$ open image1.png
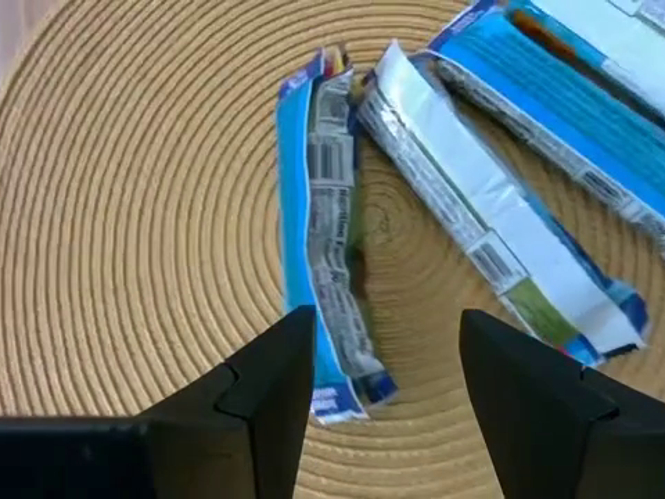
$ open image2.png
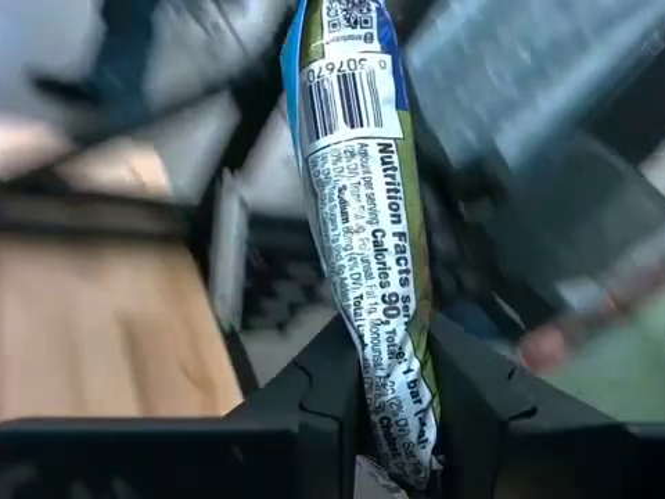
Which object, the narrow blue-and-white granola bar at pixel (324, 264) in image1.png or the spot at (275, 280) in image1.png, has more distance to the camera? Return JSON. {"estimate": "spot at (275, 280) in image1.png"}
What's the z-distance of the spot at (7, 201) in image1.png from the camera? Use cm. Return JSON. {"estimate_cm": 21.4}
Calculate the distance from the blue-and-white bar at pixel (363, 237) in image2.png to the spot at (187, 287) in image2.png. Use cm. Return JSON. {"estimate_cm": 45.3}
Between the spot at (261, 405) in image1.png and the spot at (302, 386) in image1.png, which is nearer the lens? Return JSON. {"estimate": "spot at (261, 405) in image1.png"}
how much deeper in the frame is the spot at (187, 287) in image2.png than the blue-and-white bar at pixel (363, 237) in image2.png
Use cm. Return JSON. {"estimate_cm": 42.0}
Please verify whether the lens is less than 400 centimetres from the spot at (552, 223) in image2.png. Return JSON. {"estimate": true}
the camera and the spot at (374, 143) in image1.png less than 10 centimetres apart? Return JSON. {"estimate": false}
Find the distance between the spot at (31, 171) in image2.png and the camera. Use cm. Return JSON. {"estimate_cm": 44.8}
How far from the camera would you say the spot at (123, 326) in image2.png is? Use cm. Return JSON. {"estimate_cm": 43.1}
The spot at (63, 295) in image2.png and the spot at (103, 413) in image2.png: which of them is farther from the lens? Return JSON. {"estimate": "spot at (63, 295) in image2.png"}
